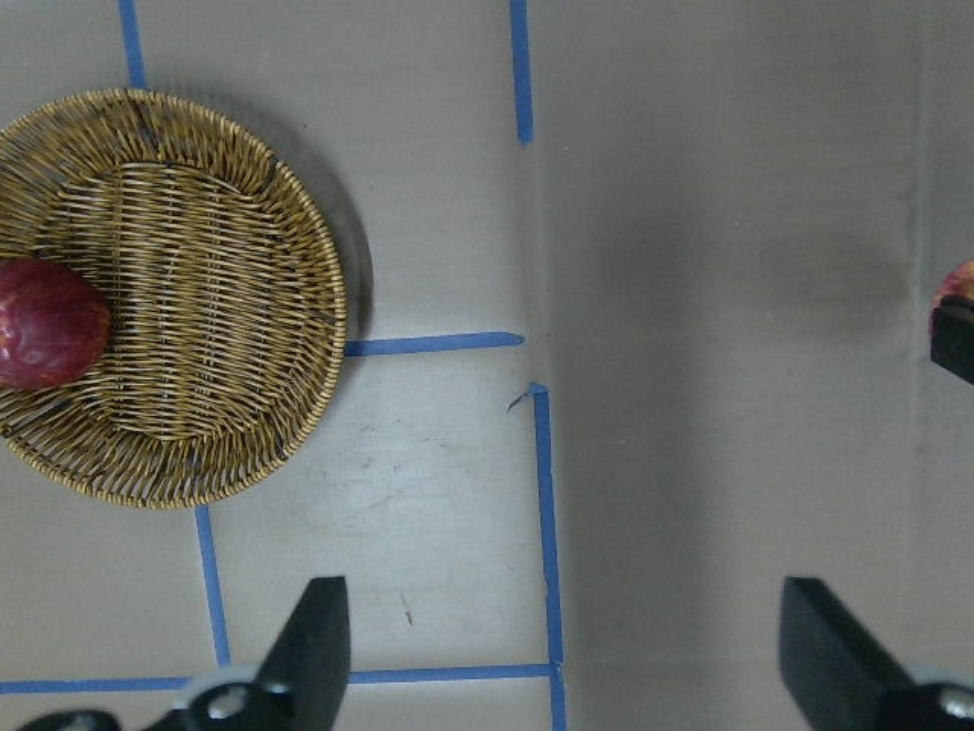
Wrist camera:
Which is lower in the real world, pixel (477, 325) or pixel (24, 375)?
pixel (477, 325)
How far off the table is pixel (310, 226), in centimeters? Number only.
3
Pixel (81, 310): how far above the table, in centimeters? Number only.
5
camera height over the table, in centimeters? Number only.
45
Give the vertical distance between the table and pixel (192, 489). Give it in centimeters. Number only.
3
